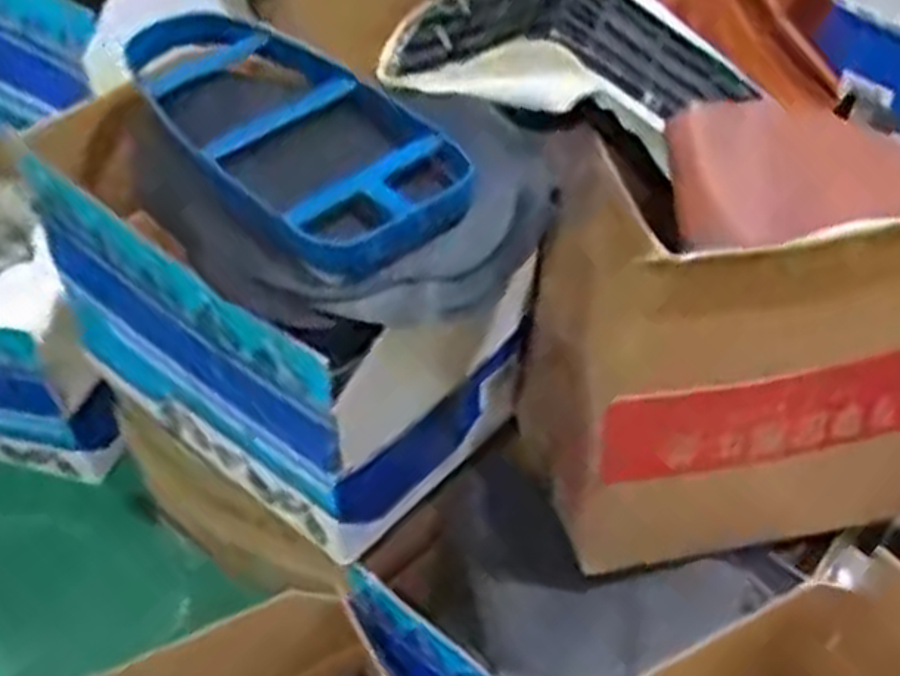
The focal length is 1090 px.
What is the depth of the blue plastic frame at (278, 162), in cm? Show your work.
Edge pixels: (128, 38), (437, 236)
True span ≈ 35.0 cm
Span in the image = √((437 - 128)² + (236 - 38)²) = 367 px
Distance = focal length · true span / span in the image = 1090 · 35.0 / 367 = 104.0 cm
